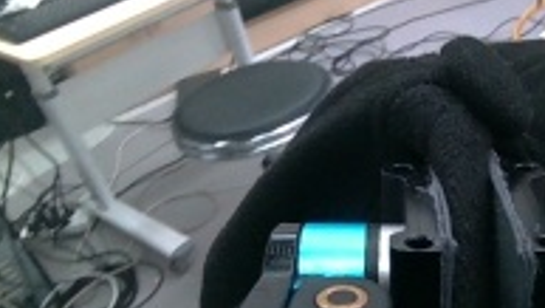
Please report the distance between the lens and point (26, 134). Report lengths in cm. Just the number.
259.4

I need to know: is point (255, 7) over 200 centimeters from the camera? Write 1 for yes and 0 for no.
1

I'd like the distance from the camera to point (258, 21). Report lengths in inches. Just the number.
104.0

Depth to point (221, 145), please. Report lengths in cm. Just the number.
110.3

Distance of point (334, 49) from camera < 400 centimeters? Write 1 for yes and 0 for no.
1

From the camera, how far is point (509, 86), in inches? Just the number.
4.7

